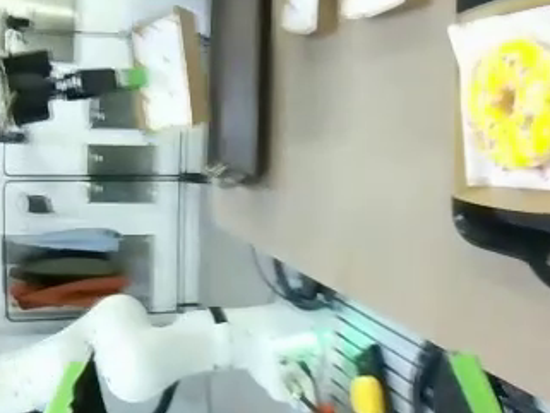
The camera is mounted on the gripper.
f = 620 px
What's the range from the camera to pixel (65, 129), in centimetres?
That's 412.0 cm.

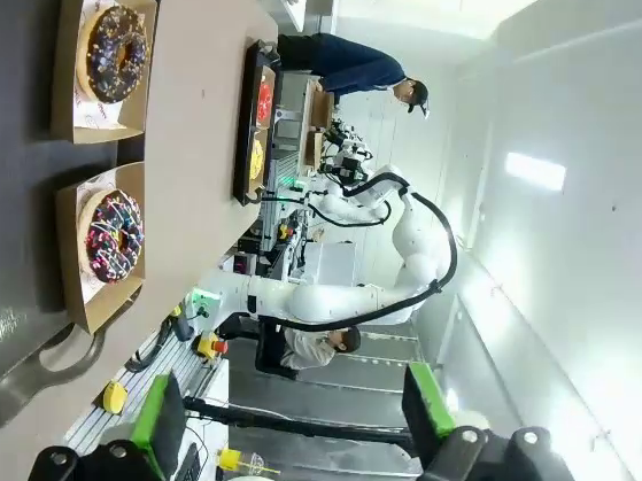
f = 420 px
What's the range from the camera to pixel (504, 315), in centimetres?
That's 297.6 cm.

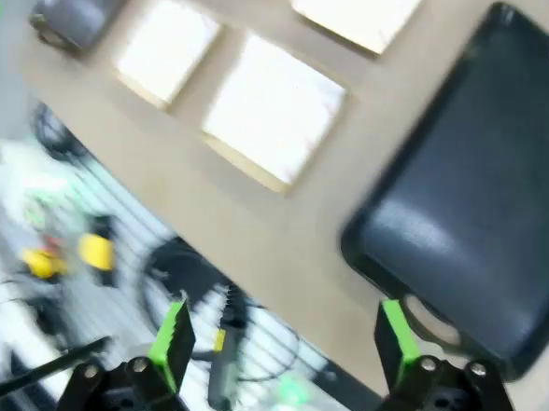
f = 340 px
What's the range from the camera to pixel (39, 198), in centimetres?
That's 63.6 cm.

